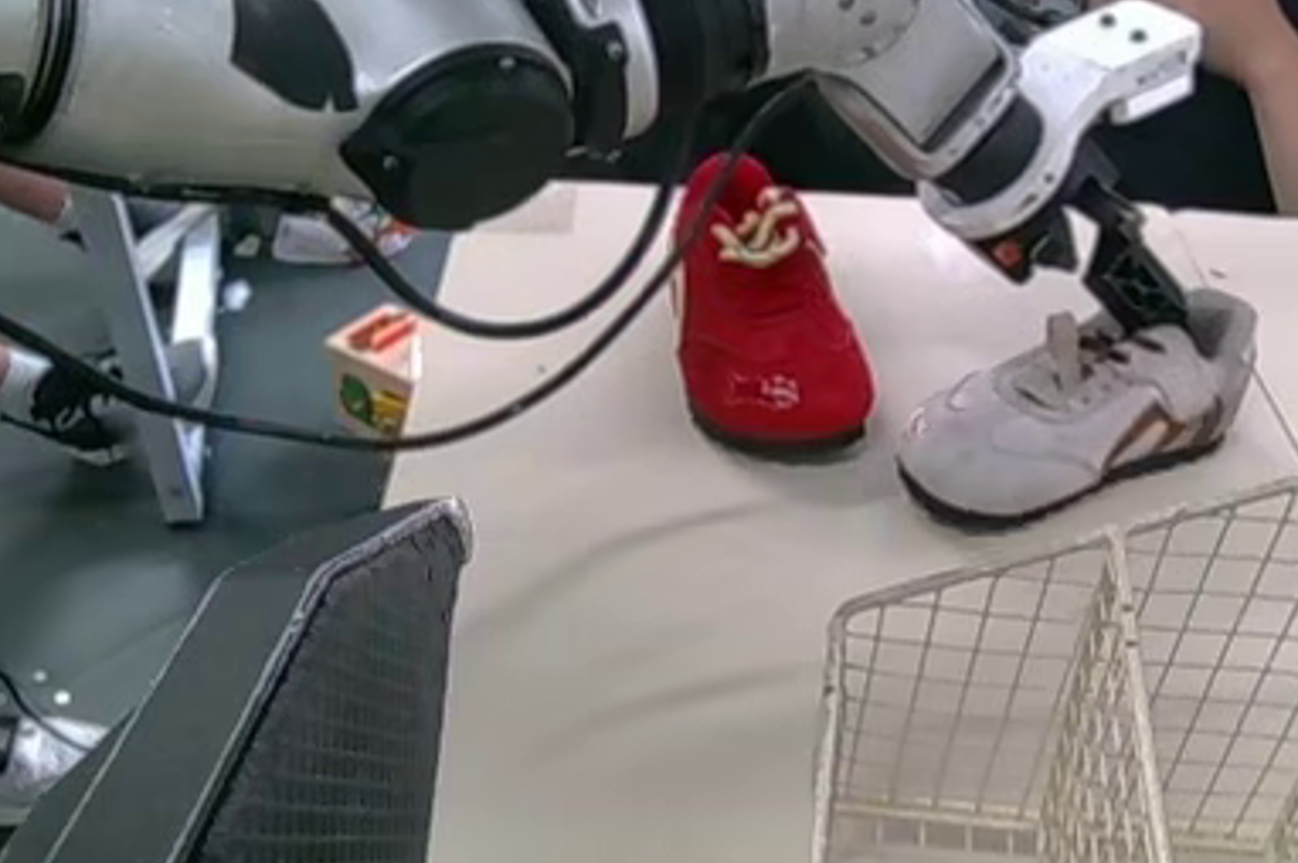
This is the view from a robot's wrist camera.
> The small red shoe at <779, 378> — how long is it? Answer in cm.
Around 10.5 centimetres, longest side.
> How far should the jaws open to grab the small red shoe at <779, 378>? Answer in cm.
Around 6.6 centimetres, I'd say.
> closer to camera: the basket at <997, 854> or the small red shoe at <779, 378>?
The nearer one is the basket.
